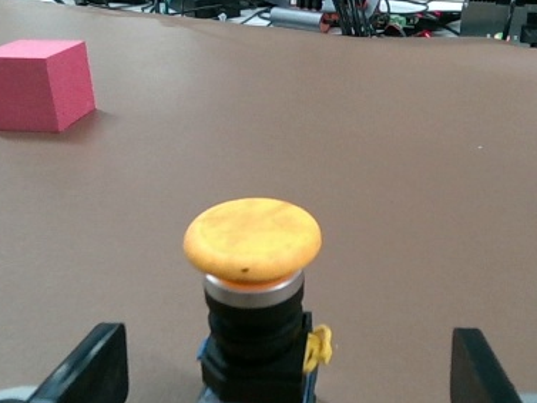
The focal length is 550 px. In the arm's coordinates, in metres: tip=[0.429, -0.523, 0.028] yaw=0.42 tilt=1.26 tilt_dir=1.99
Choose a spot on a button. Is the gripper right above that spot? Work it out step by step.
Button: pixel (252, 329)
Spot straight below the gripper: (290, 358)
Offset right in the picture ≈ -0.009 m
Offset up in the picture ≈ -0.009 m, ignoring height (the point only appears above the landing spot because of the viewpoint)
Picture right, in the arm's axes = (cos(yaw), sin(yaw)) = (cos(0.42), sin(0.42)) = (0.913, 0.408)
Picture up, in the arm's axes = (-sin(yaw), cos(yaw)) = (-0.408, 0.913)
Move = offset right × picture right + offset up × picture up = -0.009 × (0.913, 0.408) + (-0.009) × (-0.408, 0.913) = (-0.005, -0.012) m
New position = tip + move = (0.429, -0.523) + (-0.005, -0.012) = (0.424, -0.535) m
Length of the move = √((-0.005)² + (-0.012)²) = 0.013 m
Lined up (within 0.02 m)? 0.013 < 0.02, so yes
